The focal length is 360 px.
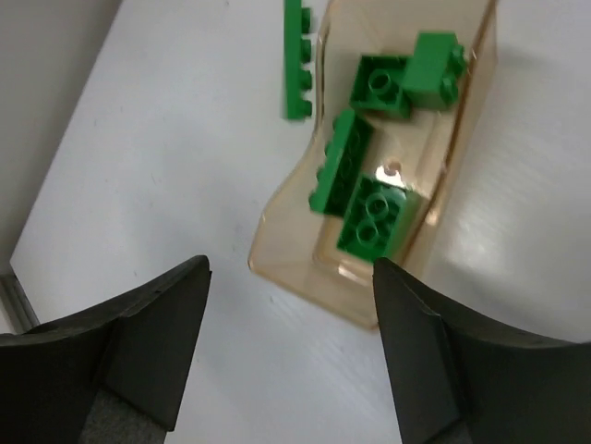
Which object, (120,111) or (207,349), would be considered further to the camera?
(120,111)

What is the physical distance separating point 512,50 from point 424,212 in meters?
0.10

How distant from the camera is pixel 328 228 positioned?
0.802 feet

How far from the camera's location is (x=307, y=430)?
0.24 m

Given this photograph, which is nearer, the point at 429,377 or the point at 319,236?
the point at 429,377

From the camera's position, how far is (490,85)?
0.20 m

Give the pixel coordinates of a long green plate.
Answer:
[295, 57]

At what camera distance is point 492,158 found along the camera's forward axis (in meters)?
0.20

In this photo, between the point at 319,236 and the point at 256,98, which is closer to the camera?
the point at 319,236

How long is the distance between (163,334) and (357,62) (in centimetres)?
18.4

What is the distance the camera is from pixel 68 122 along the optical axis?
438mm

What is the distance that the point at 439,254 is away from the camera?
0.21 meters

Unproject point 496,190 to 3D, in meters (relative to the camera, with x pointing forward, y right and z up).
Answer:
(0.197, 0.105, 0.016)

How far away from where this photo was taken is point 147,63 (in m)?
0.36

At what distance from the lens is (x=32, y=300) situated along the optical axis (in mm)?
445

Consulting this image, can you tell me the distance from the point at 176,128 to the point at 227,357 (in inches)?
8.10

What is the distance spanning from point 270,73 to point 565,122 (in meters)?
0.20

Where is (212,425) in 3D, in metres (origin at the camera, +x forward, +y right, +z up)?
(0.283, -0.072, -0.162)
